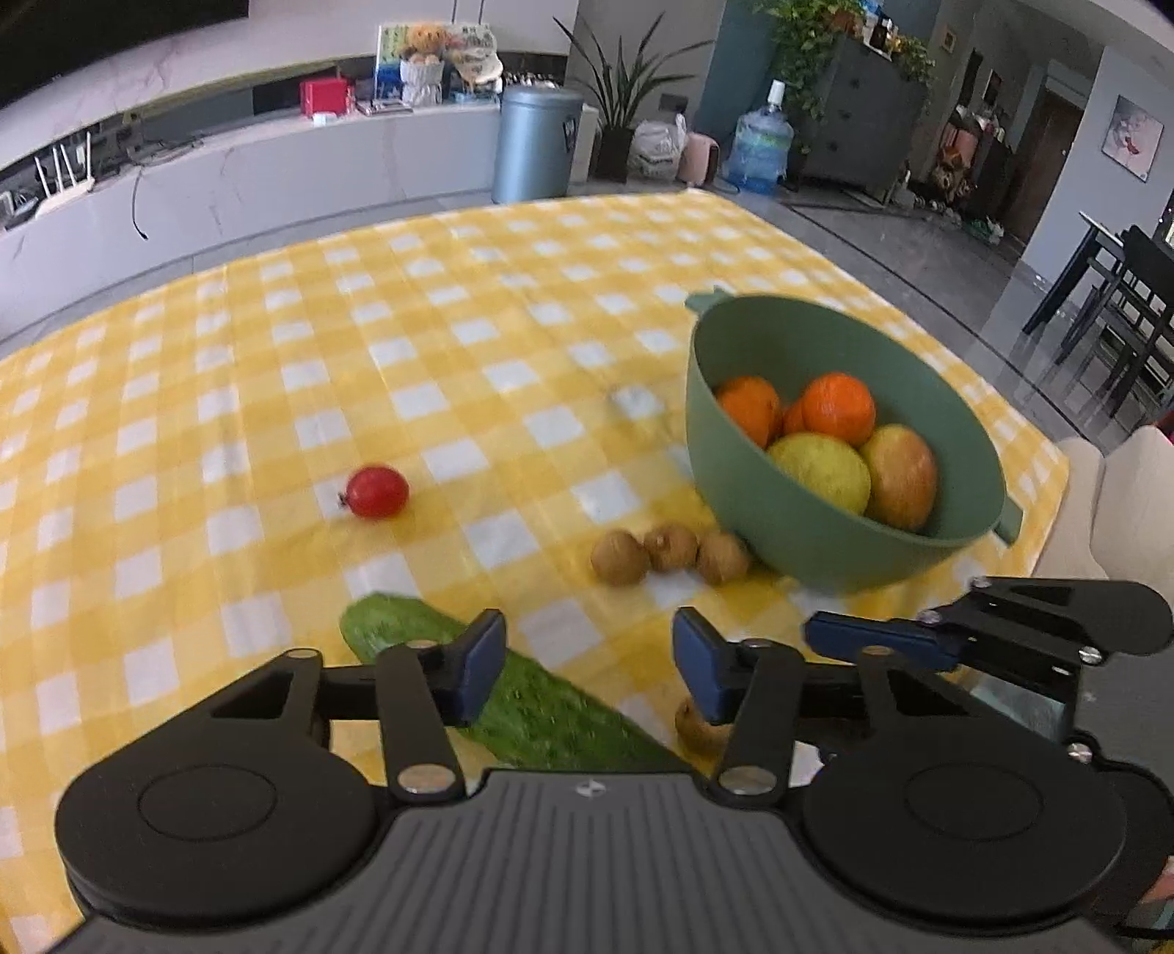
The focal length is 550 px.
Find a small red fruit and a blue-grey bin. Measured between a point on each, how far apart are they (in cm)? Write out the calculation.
Small red fruit: at (376, 492), depth: about 24.4 cm
Blue-grey bin: at (535, 144), depth: about 138.9 cm
Difference in the image plane: about 103.7 cm
Depth difference = 138.9 - 24.4 = 114.5 cm
Distance = sqrt(difference in the image plane^2 + depth difference^2) = sqrt(103.7^2 + 114.5^2) = 154.5 cm
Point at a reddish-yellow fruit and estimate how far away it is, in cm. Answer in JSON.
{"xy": [900, 475], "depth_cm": 26.7}
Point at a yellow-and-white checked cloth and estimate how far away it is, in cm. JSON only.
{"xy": [293, 352], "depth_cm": 32.8}
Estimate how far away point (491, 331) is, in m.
0.374
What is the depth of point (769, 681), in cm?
8.8
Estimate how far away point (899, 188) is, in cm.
299.8
